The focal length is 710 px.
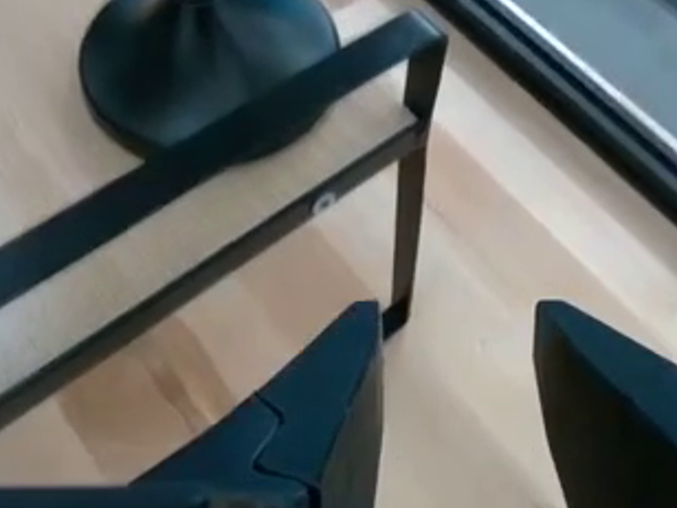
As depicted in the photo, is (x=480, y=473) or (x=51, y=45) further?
(x=480, y=473)

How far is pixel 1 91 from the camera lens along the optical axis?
0.194 metres

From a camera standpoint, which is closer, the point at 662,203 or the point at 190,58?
the point at 190,58

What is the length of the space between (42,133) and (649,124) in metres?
0.285

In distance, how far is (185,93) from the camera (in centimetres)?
17.6

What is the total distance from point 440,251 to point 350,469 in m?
0.266

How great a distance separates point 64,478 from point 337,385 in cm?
24.9

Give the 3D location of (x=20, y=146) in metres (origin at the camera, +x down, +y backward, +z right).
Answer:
(-0.027, -0.186, -0.079)

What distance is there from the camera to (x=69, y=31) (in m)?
0.203

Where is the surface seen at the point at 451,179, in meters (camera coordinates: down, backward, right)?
(-0.037, -0.352, 0.057)

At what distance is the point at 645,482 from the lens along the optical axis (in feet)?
0.228

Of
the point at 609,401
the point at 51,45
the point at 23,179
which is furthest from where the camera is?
the point at 51,45

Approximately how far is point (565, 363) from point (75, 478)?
251 millimetres

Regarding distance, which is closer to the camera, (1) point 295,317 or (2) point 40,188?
(2) point 40,188

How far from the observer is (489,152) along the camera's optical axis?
35.8 centimetres

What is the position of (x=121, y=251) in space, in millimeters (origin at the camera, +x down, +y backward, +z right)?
(-1, -171, -50)

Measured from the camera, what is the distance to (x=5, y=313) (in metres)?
0.165

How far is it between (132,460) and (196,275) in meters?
0.153

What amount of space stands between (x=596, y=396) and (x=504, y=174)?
0.928 ft

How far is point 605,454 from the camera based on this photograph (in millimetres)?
79

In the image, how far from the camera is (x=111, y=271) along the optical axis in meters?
0.169

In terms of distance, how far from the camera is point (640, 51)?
1.492 meters

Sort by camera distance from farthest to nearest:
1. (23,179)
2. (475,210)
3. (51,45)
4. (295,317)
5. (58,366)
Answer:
(475,210), (295,317), (51,45), (23,179), (58,366)
